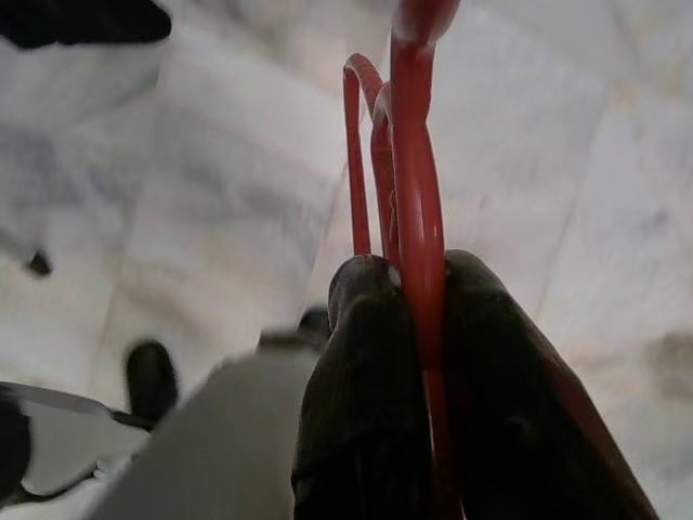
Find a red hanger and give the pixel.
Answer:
[417,184]

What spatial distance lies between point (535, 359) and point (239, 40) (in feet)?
2.224

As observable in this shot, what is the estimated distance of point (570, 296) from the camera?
61.6cm

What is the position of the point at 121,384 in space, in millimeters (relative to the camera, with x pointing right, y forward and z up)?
(-341, 648, -198)

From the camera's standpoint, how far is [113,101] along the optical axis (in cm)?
64.4

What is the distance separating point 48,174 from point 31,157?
1.45 inches

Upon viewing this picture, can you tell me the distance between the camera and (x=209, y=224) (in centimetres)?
63.6

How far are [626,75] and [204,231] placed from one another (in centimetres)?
63.7

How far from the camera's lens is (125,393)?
25.54 inches

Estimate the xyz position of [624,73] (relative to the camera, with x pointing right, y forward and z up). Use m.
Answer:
(0.383, 0.610, 0.249)

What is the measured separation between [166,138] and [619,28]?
2.170 ft

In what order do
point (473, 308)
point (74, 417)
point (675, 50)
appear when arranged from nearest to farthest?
point (473, 308)
point (74, 417)
point (675, 50)

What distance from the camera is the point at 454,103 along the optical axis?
614 millimetres

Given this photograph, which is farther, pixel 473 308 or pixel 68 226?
pixel 68 226

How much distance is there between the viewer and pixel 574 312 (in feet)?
2.021

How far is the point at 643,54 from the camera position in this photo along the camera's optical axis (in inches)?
23.98

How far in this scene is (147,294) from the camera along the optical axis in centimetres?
64.4
